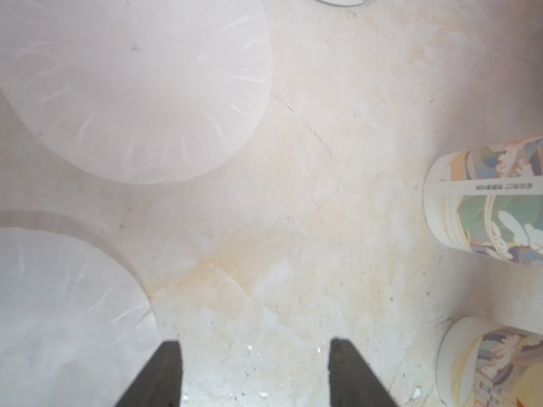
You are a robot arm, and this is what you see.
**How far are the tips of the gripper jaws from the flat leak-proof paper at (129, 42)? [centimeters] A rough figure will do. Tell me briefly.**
13 centimeters.

